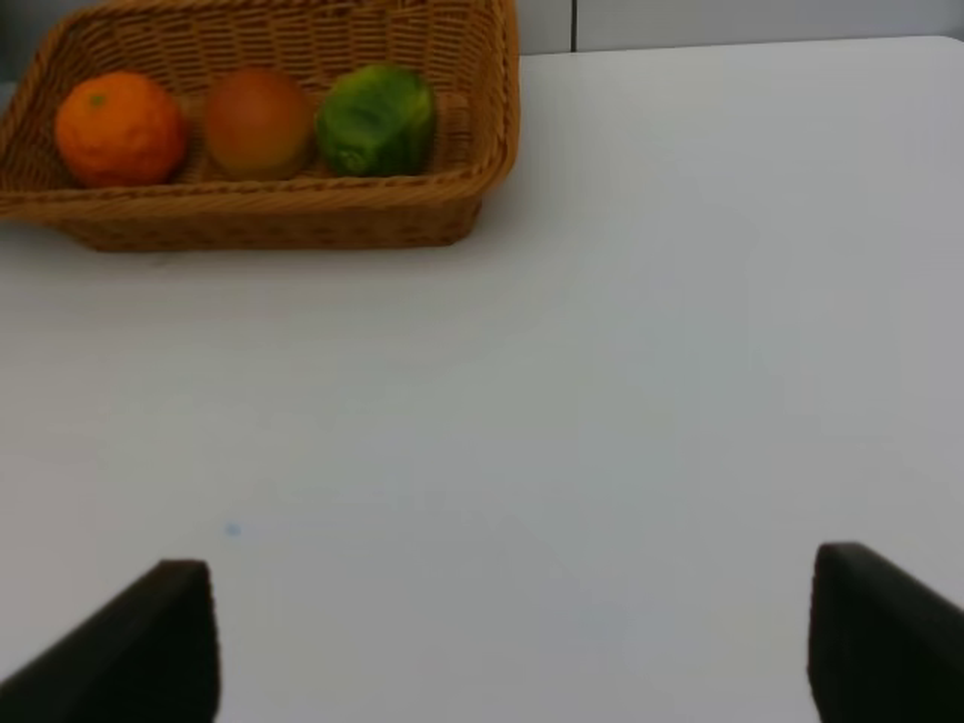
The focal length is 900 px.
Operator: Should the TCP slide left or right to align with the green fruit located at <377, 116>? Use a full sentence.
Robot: Measured against the claw, the green fruit located at <377, 116> lies left.
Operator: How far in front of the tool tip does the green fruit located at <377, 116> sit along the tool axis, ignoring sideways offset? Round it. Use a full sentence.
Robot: The along-axis distance from the fingertips to the green fruit located at <377, 116> works out to 16 in.
